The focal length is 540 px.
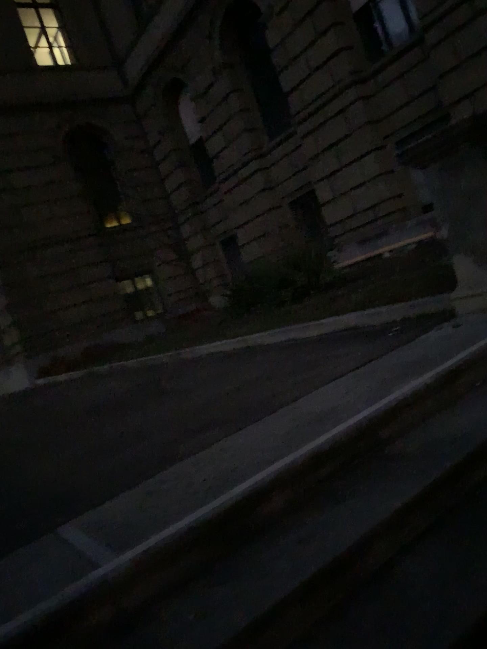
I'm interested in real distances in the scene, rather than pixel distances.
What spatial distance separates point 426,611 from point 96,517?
1157 mm

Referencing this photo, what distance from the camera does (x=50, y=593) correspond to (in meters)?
1.45

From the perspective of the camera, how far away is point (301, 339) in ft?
15.4

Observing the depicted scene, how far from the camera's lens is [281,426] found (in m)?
2.29

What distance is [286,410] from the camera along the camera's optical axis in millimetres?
2492

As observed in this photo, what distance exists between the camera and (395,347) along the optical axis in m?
3.09

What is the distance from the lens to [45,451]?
3.90 metres

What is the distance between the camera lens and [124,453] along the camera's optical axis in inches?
114

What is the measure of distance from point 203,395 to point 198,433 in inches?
44.1

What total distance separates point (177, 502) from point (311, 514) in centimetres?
45

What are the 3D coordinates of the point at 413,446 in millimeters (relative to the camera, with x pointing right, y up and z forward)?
(624, -469, 1958)

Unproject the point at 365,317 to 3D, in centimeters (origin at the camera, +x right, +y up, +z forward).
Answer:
(98, 0, 428)

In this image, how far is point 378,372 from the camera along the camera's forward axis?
261cm

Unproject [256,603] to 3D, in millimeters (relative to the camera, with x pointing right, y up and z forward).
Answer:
(35, -707, 1328)

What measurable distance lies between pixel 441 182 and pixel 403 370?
4.23 feet

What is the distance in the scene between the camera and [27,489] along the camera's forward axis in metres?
2.85
